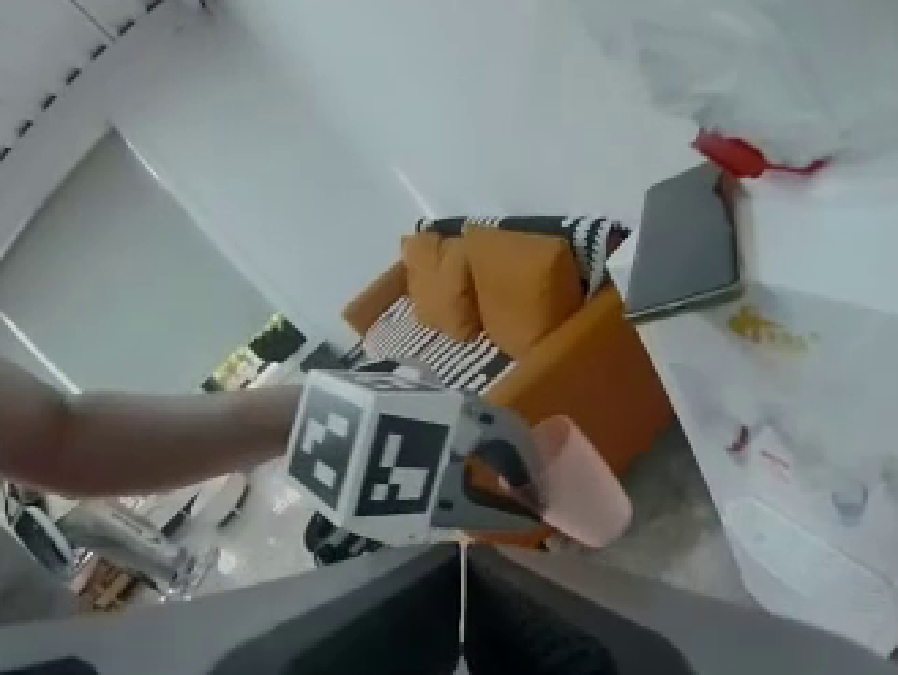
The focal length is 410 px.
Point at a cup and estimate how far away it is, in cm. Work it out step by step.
Pixel: (577, 482)
Edge pixels: (537, 512), (605, 461)
Size in the image = √((605 - 537)² + (512 - 461)²) = 85 px
Real size ≈ 6.4 cm
Depth = focal length · real size / size in the image = 410 · 6.4 / 85 = 30.9 cm
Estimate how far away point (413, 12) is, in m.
0.816
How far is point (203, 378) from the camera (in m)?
2.854
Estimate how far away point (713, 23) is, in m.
0.148
